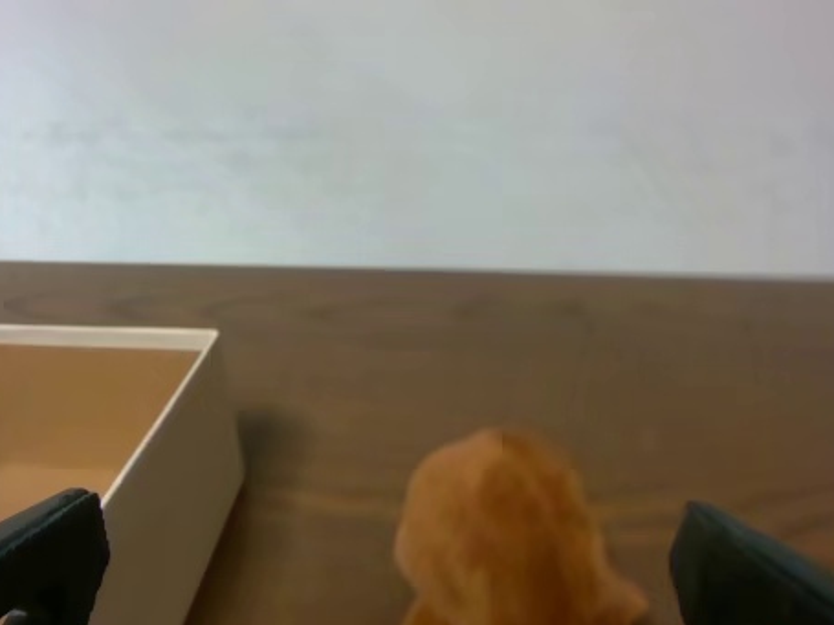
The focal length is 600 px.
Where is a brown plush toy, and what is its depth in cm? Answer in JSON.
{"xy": [525, 596], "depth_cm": 21.3}
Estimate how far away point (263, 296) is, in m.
0.572
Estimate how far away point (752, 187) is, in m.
0.538
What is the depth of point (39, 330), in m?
0.319
